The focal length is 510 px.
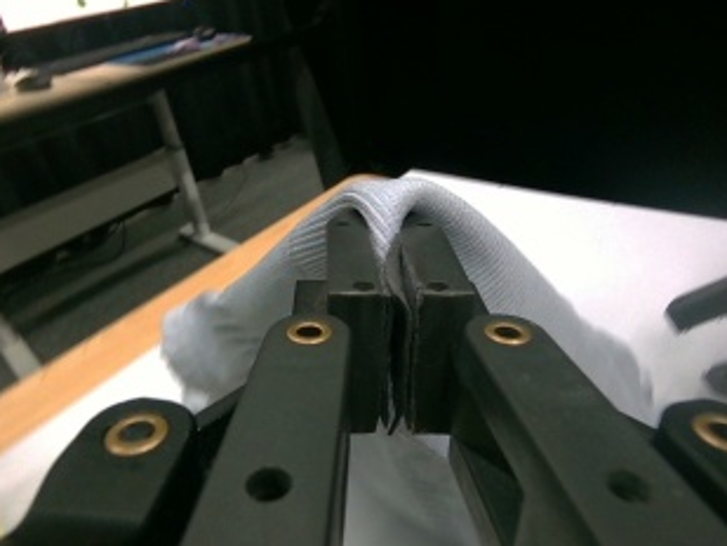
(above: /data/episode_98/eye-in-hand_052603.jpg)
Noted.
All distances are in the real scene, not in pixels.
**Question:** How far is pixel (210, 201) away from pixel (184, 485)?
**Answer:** 2.37m.

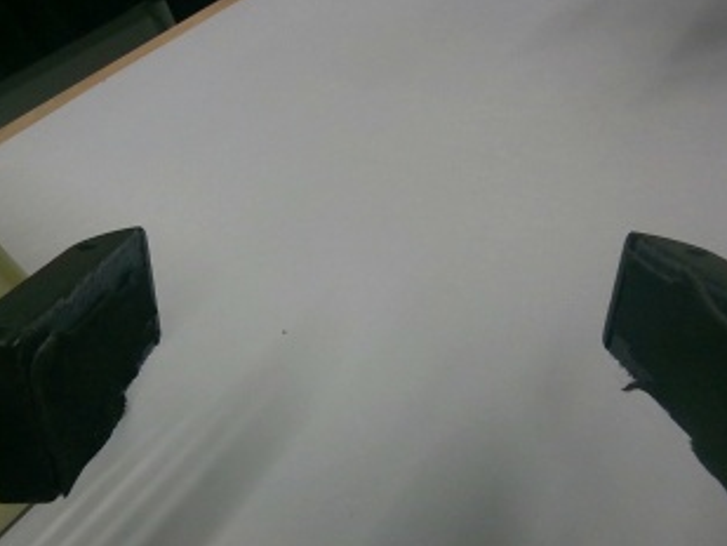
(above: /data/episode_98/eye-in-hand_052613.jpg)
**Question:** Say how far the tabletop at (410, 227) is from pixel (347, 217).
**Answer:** 0.03m.

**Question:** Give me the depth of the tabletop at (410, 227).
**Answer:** 0.20m.

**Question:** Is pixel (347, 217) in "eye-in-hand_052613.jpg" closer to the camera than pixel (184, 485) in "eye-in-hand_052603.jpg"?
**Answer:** No.

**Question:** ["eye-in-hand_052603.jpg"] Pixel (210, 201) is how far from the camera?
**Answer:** 2.30m.

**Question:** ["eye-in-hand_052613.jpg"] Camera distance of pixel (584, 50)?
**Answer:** 0.27m.

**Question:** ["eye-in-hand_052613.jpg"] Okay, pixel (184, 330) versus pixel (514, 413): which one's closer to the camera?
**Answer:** Pixel (514, 413).

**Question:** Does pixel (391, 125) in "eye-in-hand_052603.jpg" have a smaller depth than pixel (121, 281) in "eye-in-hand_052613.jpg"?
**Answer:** No.

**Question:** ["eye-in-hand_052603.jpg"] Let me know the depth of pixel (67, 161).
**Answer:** 1.83m.

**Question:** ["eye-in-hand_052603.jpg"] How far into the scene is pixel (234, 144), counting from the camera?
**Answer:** 2.47m.

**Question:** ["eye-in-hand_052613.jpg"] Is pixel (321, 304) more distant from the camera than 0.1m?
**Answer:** Yes.

